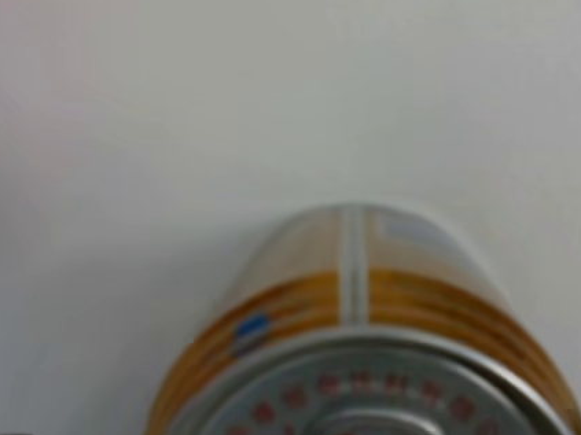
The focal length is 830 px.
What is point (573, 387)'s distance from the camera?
7.36 inches

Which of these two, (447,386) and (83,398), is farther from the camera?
(83,398)

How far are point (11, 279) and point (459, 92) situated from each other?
112mm

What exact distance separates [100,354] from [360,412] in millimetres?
116

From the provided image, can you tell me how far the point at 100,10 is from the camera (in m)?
0.189

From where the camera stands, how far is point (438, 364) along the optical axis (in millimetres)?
95

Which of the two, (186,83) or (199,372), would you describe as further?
(186,83)

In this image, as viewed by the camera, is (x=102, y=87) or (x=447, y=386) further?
(x=102, y=87)

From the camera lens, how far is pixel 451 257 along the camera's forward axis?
0.585 feet

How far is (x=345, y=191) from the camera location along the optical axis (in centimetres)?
18.7

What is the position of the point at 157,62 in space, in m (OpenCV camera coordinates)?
(-0.030, -0.034, 0.189)

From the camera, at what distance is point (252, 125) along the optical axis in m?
0.188

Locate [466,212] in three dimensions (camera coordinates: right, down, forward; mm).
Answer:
(39, -1, 185)

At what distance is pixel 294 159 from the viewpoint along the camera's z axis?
0.188 meters

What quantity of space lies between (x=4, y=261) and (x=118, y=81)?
1.99 inches

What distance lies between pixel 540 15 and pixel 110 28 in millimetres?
94

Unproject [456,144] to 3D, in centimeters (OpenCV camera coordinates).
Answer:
(3.7, -1.6, 18.3)

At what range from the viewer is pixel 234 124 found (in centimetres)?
18.8

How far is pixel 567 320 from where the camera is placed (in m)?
0.185

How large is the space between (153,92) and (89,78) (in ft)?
0.048

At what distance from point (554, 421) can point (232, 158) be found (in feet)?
0.362
